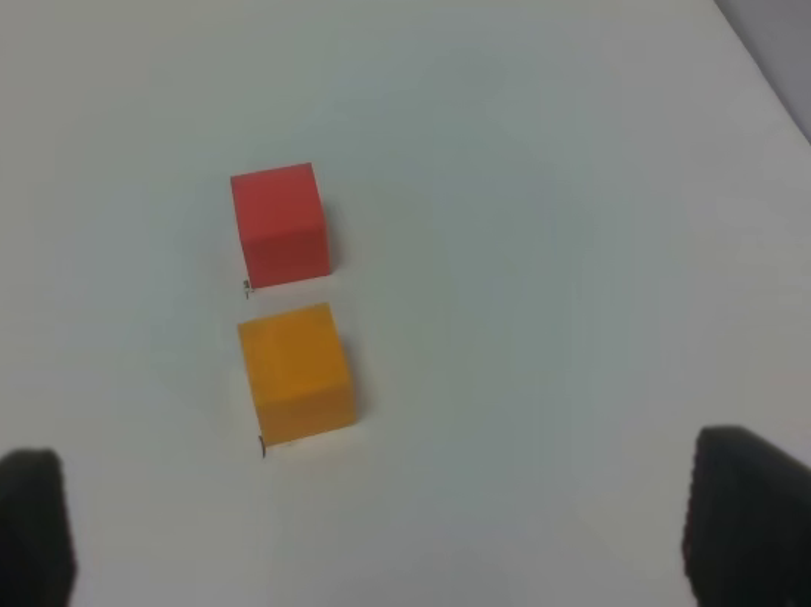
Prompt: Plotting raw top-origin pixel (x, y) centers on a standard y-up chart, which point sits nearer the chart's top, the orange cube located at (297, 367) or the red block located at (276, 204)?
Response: The orange cube

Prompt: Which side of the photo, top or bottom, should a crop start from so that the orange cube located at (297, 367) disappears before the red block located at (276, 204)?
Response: Bottom

